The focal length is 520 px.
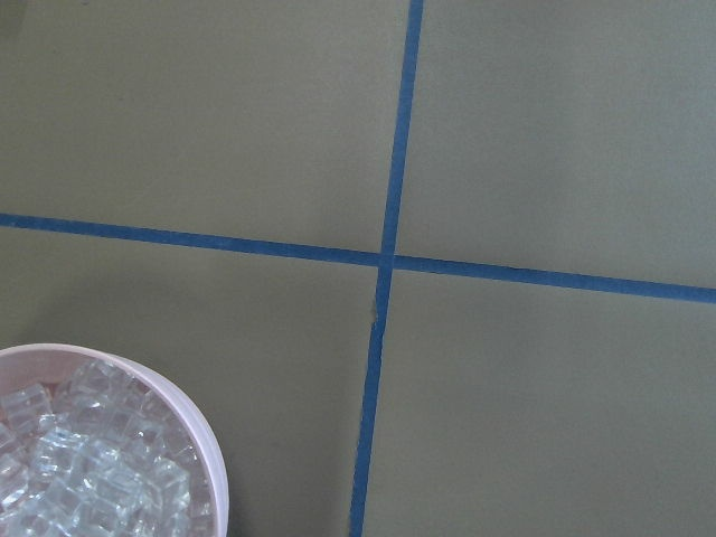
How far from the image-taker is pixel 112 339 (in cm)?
38.6

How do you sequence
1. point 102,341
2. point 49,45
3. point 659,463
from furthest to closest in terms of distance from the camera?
point 49,45, point 102,341, point 659,463

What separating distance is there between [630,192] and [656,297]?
0.07 metres

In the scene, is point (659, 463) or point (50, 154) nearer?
point (659, 463)

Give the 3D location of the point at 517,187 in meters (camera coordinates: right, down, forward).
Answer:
(0.114, -0.057, 0.373)

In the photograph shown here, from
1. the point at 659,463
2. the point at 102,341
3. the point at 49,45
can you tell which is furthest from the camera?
the point at 49,45

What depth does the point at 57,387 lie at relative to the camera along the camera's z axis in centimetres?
34.7

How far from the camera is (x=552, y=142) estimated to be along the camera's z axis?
1.228ft

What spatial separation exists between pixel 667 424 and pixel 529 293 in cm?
12.7

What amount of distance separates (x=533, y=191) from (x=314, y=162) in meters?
0.16

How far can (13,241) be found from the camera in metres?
0.40

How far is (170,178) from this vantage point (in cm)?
39.4

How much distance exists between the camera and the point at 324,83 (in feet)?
1.28

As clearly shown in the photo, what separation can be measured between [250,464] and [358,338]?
0.390 feet

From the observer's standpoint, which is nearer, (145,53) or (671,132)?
(671,132)

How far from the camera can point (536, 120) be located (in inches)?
14.83

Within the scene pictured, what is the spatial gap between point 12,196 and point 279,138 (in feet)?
0.70

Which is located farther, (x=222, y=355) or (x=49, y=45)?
(x=49, y=45)

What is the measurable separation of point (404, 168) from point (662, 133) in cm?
18.6

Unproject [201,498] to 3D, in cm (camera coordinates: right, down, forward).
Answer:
(-9.6, 14.1, 31.4)

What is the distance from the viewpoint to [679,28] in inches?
14.75

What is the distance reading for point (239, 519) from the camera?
36.7 cm

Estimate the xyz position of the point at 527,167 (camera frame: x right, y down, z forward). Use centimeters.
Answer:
(12.2, -7.2, 37.4)
